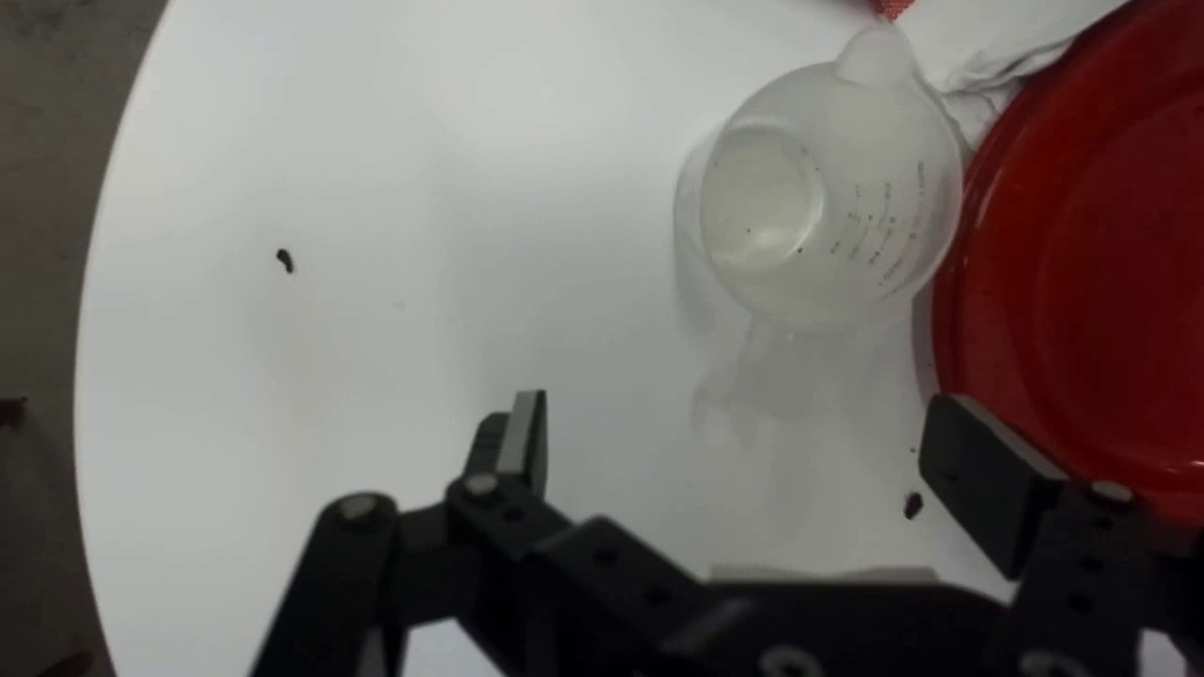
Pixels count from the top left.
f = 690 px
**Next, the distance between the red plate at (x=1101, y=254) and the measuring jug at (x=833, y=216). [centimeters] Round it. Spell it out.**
Eleven centimetres.

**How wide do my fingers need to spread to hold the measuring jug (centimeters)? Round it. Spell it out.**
Eleven centimetres.

